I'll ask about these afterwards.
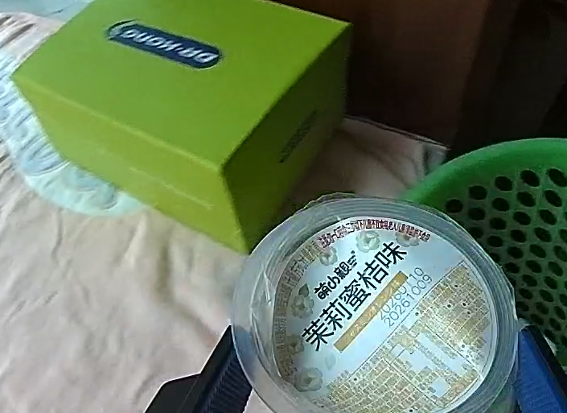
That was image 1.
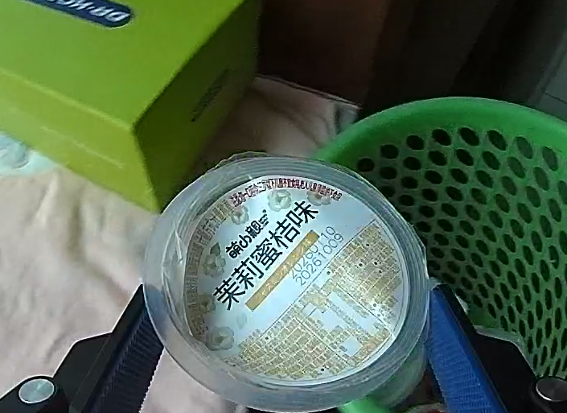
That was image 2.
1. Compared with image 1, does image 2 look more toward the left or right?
Right.
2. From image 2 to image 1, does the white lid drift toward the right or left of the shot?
Right.
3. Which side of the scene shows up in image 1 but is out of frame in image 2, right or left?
Left.
